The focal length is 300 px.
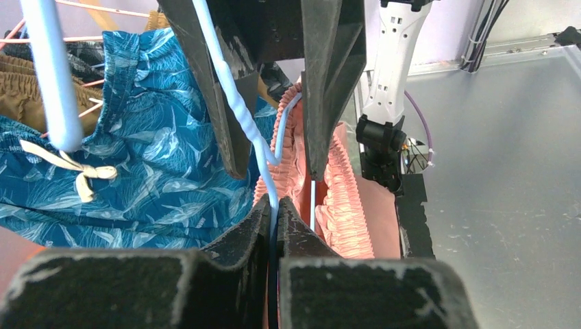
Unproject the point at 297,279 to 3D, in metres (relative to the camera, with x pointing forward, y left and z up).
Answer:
(0.033, -0.001, -0.013)

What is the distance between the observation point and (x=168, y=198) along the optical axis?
54.3 cm

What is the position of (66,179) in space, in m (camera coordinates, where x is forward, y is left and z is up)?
(0.425, 0.324, -0.019)

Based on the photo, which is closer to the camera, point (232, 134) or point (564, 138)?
point (232, 134)

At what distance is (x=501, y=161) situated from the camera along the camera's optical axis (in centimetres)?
59.8

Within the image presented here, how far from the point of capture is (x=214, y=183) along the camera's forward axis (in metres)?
0.58

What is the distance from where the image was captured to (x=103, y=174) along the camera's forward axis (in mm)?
429

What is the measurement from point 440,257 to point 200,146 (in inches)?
18.08

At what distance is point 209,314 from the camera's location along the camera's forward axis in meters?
0.04

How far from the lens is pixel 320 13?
0.11 meters

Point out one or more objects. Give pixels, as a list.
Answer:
- wire [272,190]
- waistband [343,199]

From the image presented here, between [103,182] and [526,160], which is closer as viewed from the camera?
[103,182]

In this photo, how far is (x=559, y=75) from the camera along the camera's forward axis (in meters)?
0.68

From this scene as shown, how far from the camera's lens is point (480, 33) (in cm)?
67.1

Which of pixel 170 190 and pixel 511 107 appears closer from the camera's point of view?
pixel 170 190

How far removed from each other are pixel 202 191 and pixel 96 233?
186mm

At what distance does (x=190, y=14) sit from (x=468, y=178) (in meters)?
0.63

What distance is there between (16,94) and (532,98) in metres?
0.97
